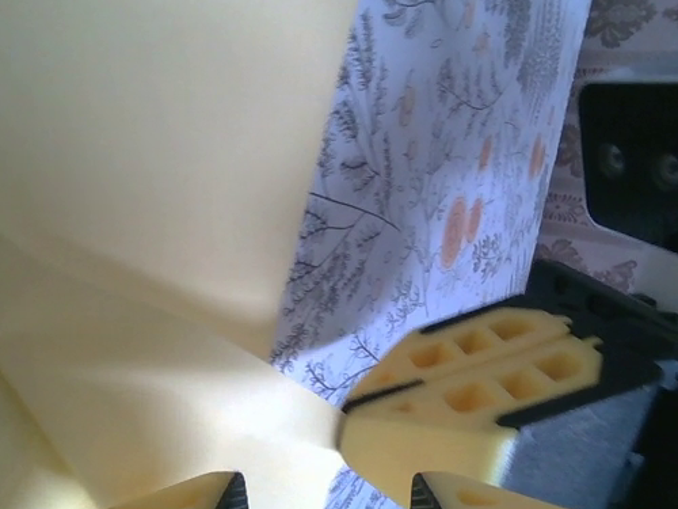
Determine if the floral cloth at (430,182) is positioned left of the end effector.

no

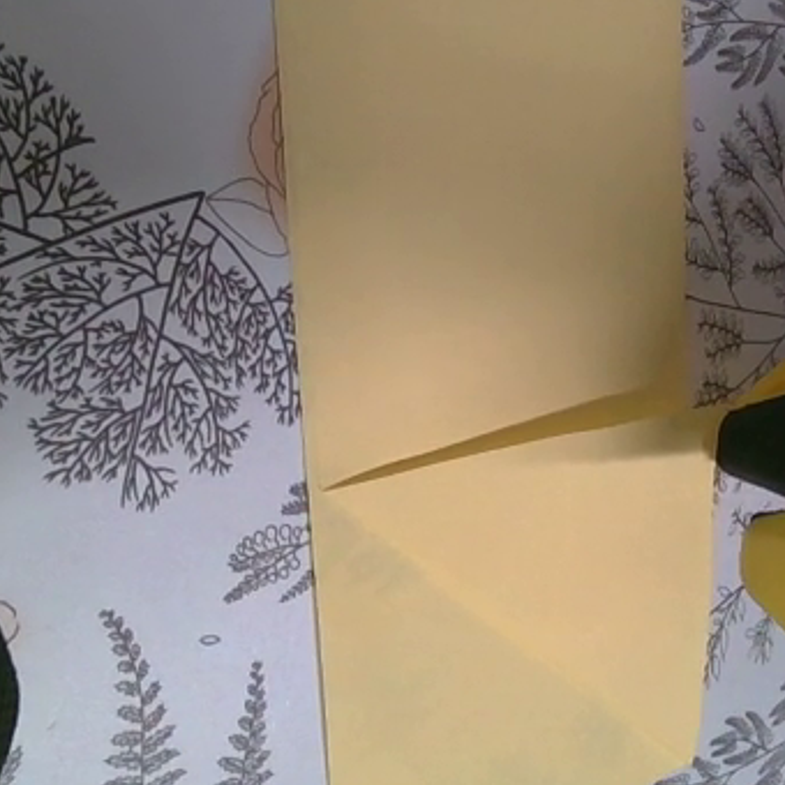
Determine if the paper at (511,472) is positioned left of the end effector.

no

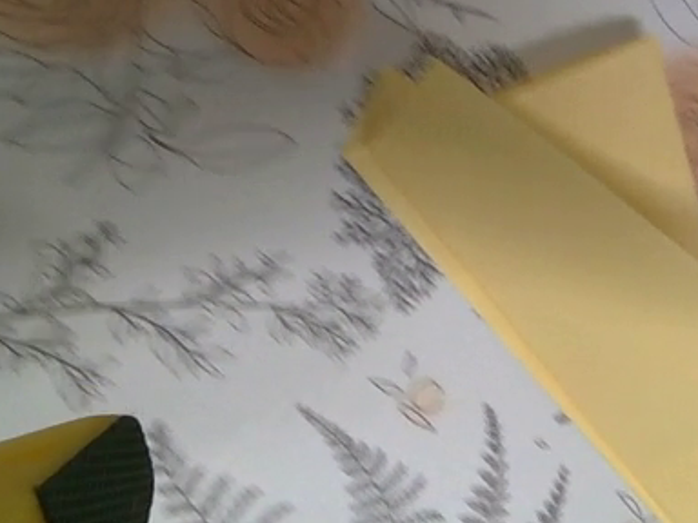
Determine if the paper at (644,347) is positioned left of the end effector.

no

